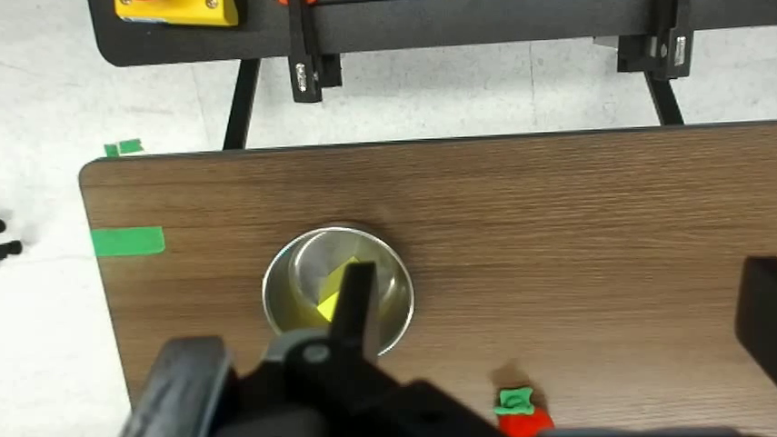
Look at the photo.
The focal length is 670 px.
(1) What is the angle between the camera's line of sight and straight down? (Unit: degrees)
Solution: ~20 deg
